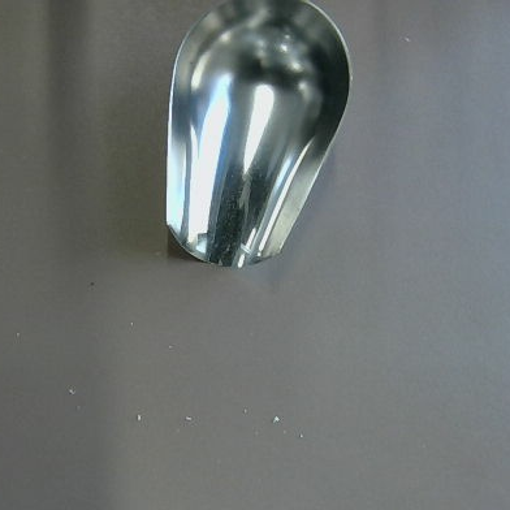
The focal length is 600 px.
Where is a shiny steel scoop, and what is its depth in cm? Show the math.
Location: (260, 74)
Endpoints: (169, 126), (332, 137)
Apparent size = √((332 − 169)² + (137 − 126)²) = 163 px
Physical size ≈ 9.0 cm
Distance = focal length × physical size ÷ apparent size = 600 × 9.0 ÷ 163 = 33.1 cm
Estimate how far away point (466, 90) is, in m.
0.365
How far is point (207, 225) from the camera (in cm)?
34.4
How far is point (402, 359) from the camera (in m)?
0.356
